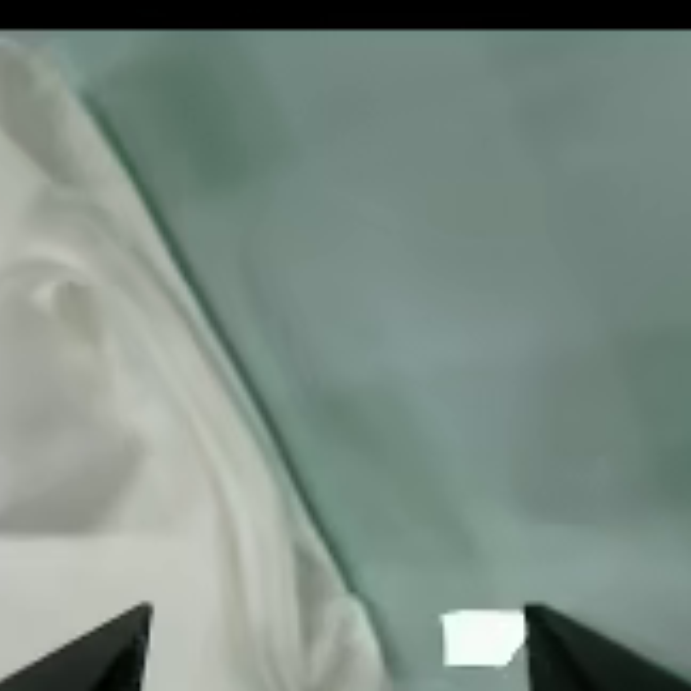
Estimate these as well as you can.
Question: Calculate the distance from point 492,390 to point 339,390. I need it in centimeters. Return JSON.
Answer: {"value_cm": 3.6}

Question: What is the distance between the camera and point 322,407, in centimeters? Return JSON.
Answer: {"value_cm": 20.8}

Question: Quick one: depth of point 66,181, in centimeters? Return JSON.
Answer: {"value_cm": 21.7}

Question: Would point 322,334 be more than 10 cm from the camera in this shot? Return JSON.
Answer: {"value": true}

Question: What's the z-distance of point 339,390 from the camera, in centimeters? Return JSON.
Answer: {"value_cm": 20.4}

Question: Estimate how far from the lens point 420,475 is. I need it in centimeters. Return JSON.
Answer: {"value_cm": 20.1}

